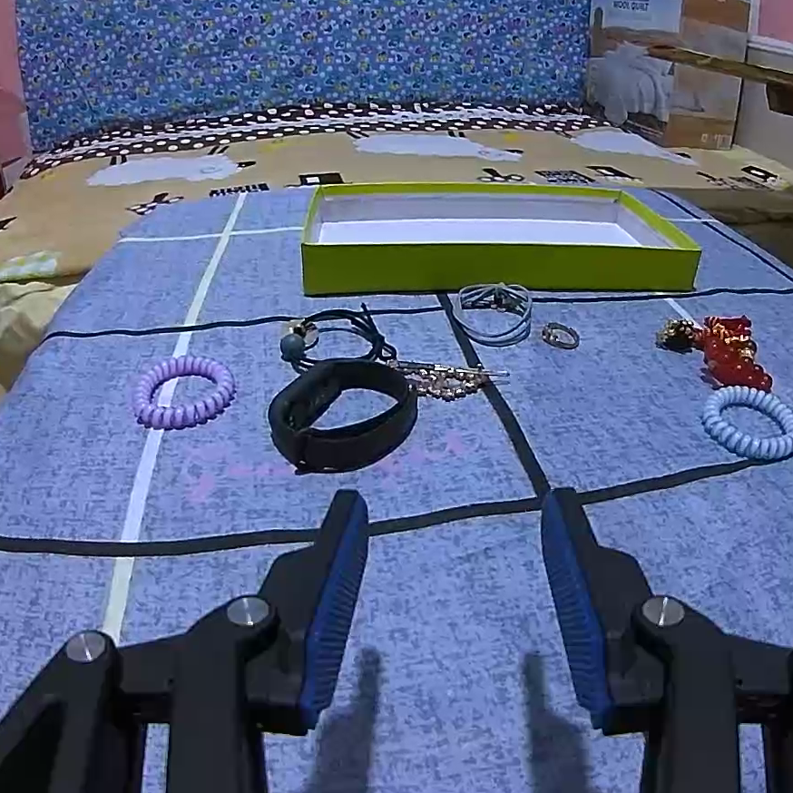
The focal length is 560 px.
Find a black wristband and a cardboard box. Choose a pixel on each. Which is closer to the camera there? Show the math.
Black wristband: pixel (351, 446), depth ~ 21.6 cm
Cardboard box: pixel (643, 8), depth ~ 124.1 cm
Comparison: 21.6 < 124.1
Closer to the camera: black wristband
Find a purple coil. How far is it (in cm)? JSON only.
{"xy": [150, 414], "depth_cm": 22.6}
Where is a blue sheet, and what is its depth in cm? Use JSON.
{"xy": [452, 782], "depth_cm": 11.5}
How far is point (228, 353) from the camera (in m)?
0.284
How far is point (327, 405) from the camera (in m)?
0.252
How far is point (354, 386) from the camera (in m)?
0.265
